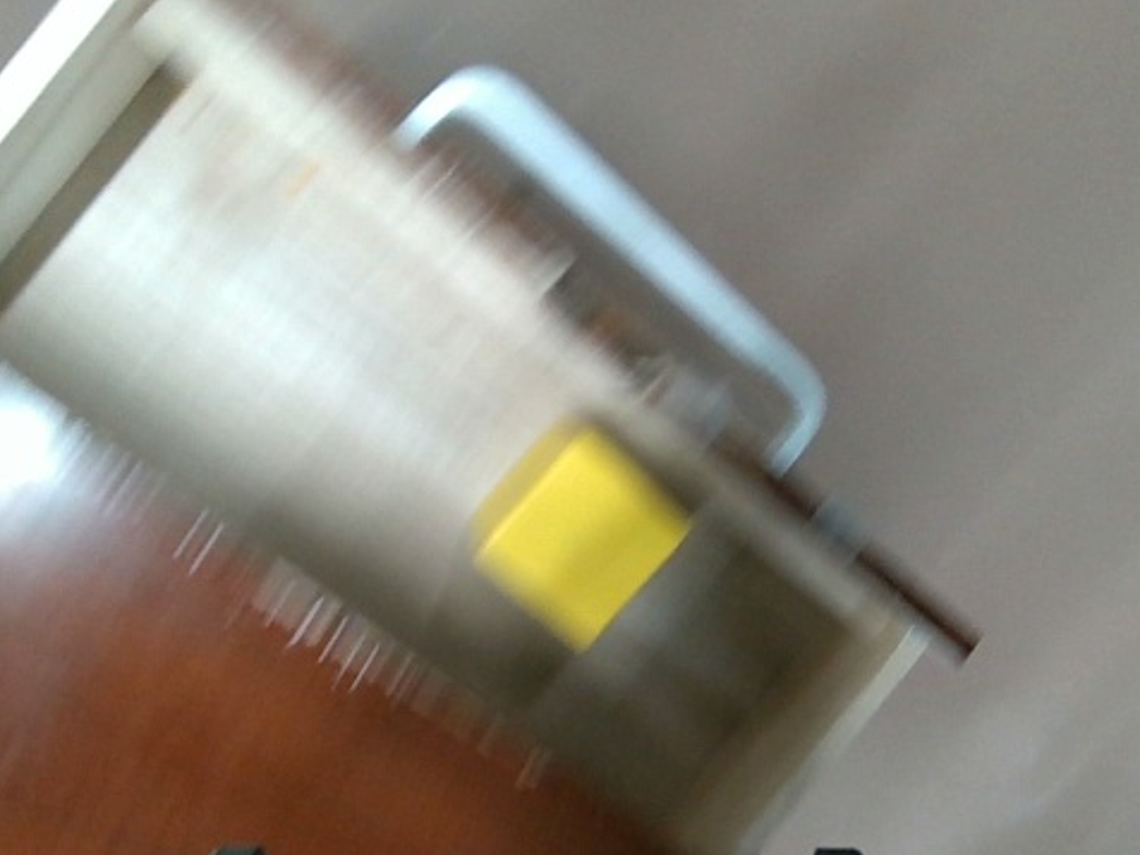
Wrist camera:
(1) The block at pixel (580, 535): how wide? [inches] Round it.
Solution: I'd put it at 2 inches.
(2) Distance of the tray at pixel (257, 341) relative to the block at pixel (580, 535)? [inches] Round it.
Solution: They're about 5 inches apart.
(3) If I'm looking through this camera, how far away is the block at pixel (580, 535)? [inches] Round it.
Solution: 12 inches from the camera.
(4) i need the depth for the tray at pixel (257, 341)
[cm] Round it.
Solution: Maybe 31 centimeters.
